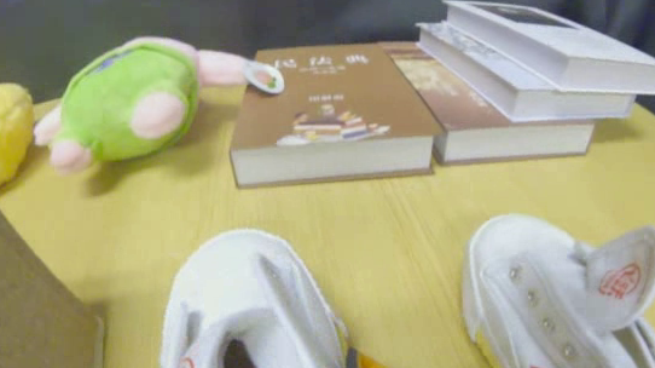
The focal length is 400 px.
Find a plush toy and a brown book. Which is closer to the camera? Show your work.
Plush toy: pixel (122, 114), depth ≈ 28.6 cm
Brown book: pixel (348, 126), depth ≈ 32.6 cm
Comparison: 28.6 < 32.6
Answer: plush toy
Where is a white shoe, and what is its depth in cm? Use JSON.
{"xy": [557, 292], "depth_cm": 14.7}
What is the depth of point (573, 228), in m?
0.281
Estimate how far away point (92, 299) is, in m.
0.230
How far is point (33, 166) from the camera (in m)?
0.367
